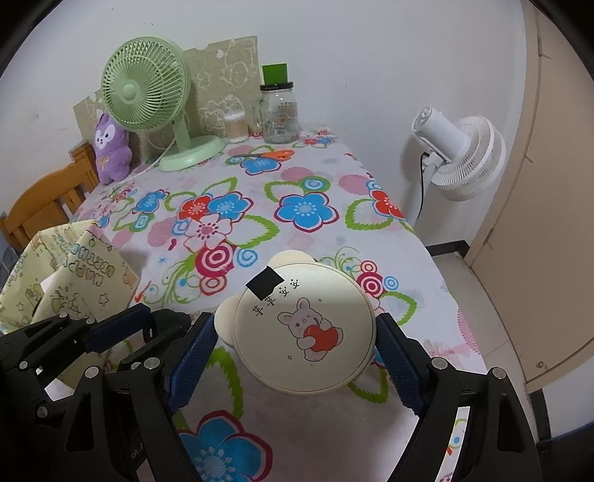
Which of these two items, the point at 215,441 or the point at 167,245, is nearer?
the point at 215,441

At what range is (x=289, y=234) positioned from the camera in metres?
0.266

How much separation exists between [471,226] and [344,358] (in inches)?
51.42

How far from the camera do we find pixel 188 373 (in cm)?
7.2

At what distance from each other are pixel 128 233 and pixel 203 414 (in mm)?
298

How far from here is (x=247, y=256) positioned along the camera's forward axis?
0.243m

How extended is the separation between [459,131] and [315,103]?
0.412m

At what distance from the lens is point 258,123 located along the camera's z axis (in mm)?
571

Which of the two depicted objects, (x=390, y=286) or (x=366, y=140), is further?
(x=366, y=140)

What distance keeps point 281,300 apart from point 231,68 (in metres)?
0.608

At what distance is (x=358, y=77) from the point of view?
507 mm

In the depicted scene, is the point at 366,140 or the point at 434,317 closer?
the point at 434,317

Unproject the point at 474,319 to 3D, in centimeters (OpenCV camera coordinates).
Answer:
(88.8, 37.6, 84.9)

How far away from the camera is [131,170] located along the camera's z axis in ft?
1.685

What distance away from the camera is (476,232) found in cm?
103.6

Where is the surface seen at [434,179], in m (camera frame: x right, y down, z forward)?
(0.402, -0.186, 0.574)

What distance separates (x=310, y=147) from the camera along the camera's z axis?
0.461m

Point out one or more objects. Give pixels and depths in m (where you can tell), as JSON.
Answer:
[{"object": "white floor fan", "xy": [459, 155], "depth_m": 0.485}, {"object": "round cream bear-eared case", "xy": [303, 329], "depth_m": 0.106}, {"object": "wooden chair", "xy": [43, 200]}]
